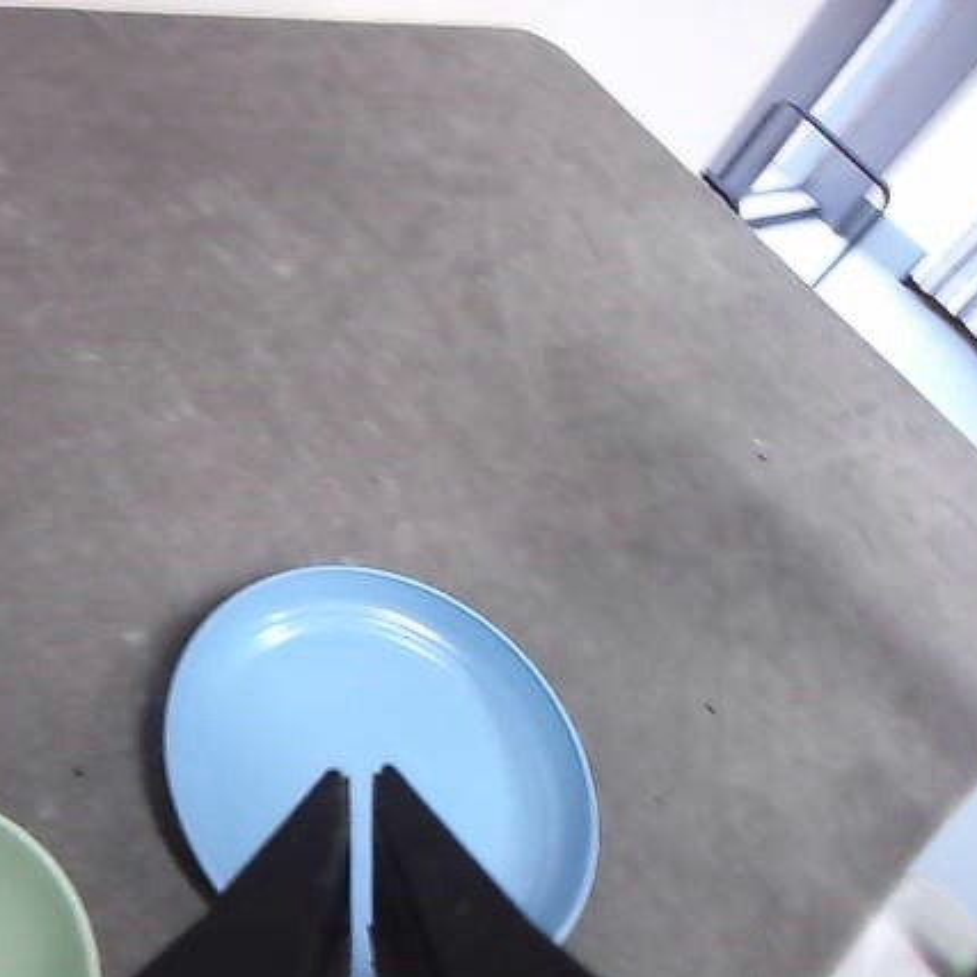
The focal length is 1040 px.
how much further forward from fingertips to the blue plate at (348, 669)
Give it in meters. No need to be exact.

About 0.33 m, forward only.

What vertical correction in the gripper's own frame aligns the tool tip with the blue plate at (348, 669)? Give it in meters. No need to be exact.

Shift 0.15 m down.

